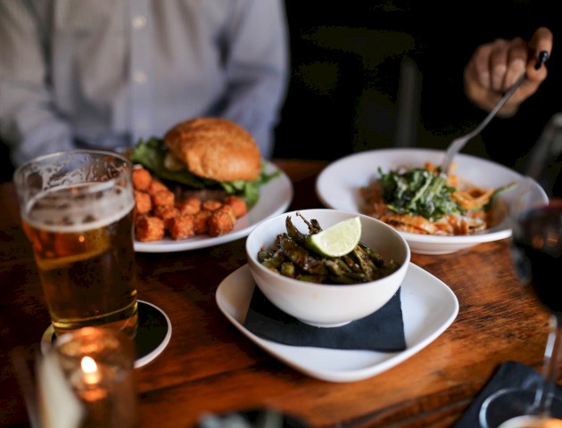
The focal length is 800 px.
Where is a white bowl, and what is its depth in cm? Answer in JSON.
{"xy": [467, 169], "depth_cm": 91.0}
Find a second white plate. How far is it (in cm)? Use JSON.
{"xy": [351, 365], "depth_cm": 59.4}
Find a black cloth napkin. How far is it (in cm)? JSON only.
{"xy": [331, 337], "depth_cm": 61.5}
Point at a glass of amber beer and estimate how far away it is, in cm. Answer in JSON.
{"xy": [81, 237], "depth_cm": 58.6}
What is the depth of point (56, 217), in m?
0.57
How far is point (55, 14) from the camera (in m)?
1.15
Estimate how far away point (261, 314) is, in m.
0.63
